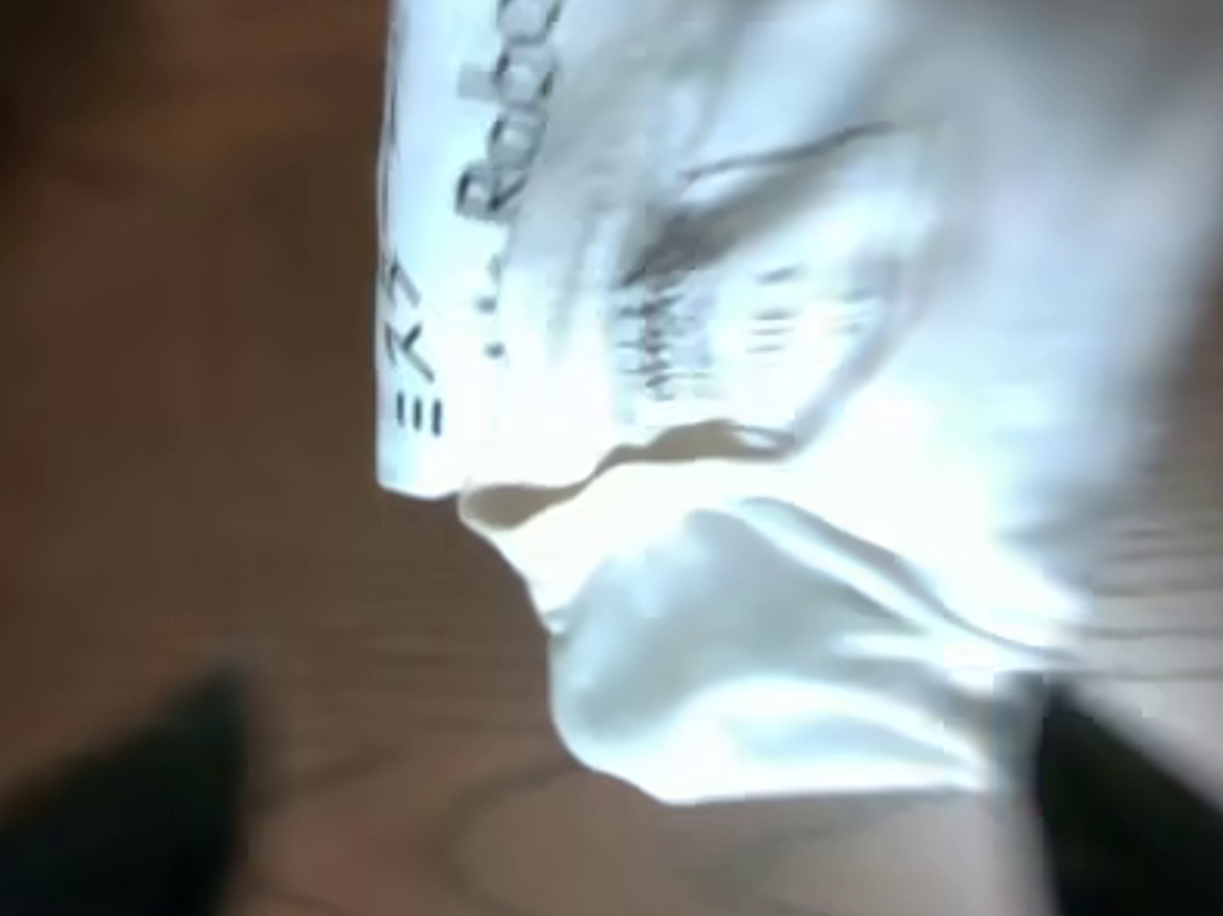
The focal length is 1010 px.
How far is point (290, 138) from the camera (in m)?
0.254
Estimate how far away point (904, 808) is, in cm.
24.5
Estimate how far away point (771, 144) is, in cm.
16.7
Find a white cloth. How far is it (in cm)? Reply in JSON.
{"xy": [802, 305], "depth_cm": 16.9}
